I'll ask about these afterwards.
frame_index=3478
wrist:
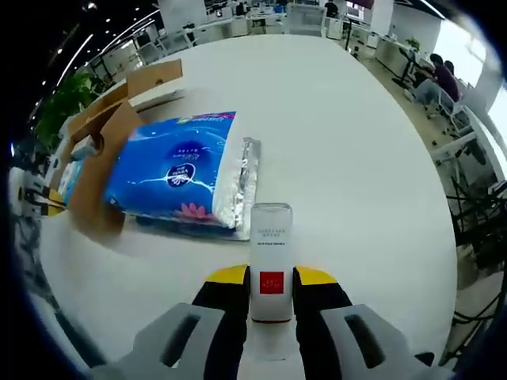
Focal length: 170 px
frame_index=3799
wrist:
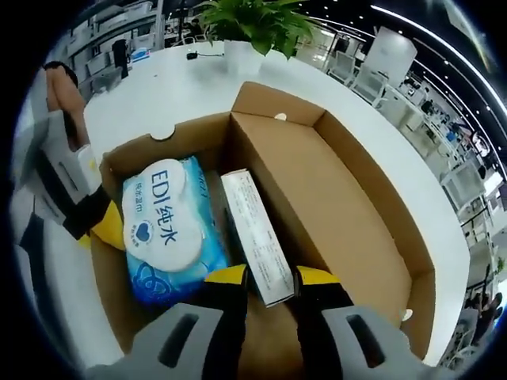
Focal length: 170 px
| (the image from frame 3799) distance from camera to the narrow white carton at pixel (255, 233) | 12.7 cm |
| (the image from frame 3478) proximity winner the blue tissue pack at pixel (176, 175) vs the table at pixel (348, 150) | The blue tissue pack |
